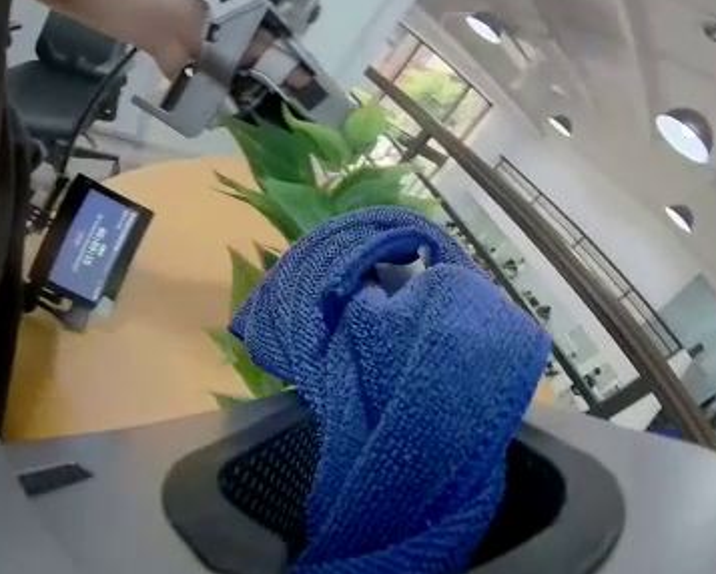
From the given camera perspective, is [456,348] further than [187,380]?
No

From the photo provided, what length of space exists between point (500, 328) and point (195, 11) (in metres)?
0.244

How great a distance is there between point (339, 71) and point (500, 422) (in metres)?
1.963

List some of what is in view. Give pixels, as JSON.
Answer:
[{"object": "blue cloth", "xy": [384, 406]}]

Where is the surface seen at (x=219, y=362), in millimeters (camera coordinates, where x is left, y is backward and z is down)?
(151, -326, 84)

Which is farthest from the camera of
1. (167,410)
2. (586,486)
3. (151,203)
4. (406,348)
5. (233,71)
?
(151,203)

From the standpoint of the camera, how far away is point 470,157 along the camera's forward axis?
1080 mm

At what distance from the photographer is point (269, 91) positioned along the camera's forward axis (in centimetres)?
18.6

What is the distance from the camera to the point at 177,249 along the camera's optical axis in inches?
15.01

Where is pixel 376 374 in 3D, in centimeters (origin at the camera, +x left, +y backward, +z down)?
(-0.4, -8.0, 2.3)

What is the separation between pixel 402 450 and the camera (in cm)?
6.9

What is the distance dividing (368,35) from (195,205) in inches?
63.80

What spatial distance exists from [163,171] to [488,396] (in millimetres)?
567

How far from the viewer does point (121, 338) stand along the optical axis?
27.7 cm

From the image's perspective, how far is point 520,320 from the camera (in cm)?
7.2

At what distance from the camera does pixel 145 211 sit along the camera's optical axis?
0.269 m

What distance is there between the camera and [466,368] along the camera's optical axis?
67 millimetres

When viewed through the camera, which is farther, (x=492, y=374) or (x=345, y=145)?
(x=345, y=145)
